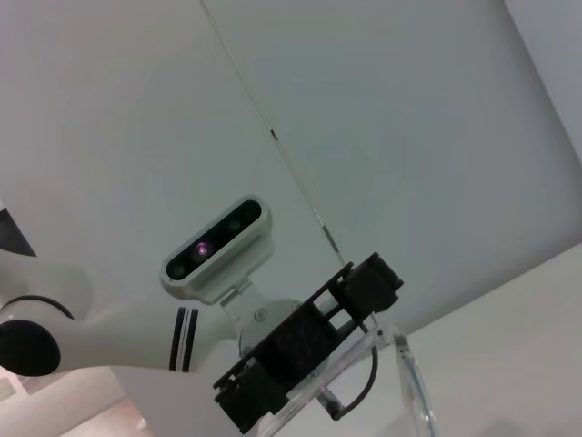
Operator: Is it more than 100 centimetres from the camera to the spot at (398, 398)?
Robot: No.
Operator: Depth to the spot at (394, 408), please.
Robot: 66.0 centimetres.
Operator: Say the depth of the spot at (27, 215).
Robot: 74.3 centimetres.
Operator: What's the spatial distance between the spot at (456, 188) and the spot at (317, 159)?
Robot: 20.4 centimetres.
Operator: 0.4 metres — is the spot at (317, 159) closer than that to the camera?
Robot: No.
